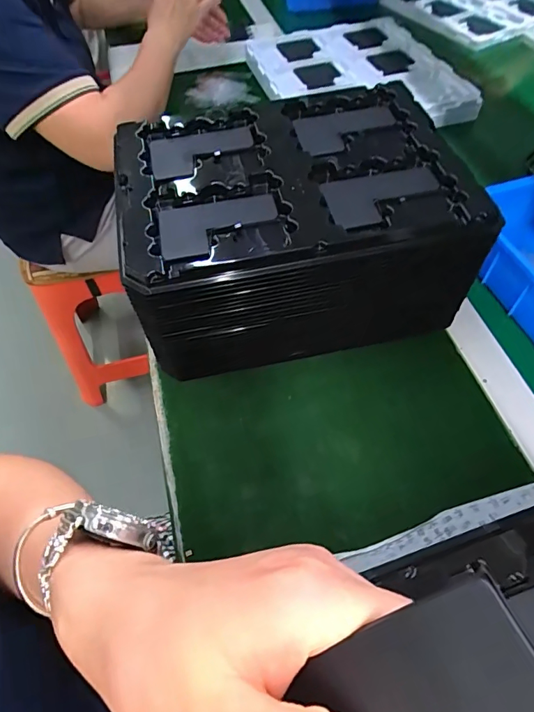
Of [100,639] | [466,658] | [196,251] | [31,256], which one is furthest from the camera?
[31,256]

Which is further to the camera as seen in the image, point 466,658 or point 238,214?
point 238,214

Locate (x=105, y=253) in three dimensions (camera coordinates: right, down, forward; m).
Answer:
(-0.308, -0.195, 0.841)

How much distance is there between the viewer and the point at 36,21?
538mm

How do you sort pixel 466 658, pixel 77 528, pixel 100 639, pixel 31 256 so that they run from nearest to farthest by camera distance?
1. pixel 466 658
2. pixel 100 639
3. pixel 77 528
4. pixel 31 256

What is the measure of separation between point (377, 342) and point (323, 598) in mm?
335

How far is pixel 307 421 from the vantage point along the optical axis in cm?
40.2

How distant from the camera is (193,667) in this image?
0.424ft

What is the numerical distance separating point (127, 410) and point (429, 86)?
107.9cm

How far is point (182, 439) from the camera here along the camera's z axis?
15.63 inches

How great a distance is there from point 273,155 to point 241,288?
0.135 meters

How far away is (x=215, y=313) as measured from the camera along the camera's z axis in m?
0.364

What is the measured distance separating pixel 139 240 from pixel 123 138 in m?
0.148

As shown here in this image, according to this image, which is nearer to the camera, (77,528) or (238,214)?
(77,528)

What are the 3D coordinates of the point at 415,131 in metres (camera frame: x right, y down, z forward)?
(0.135, -0.205, 0.402)

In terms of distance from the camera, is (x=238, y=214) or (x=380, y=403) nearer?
(x=238, y=214)

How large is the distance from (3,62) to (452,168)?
52.2 centimetres

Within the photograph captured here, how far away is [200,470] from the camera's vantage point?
38.1 cm

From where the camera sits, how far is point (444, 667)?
0.114 meters

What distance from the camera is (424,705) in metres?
0.114

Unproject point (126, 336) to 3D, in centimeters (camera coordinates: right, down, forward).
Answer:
(-48.2, -6.6, 151.6)

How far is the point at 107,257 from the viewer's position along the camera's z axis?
84.9cm

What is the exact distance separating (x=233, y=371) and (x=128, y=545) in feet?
0.794
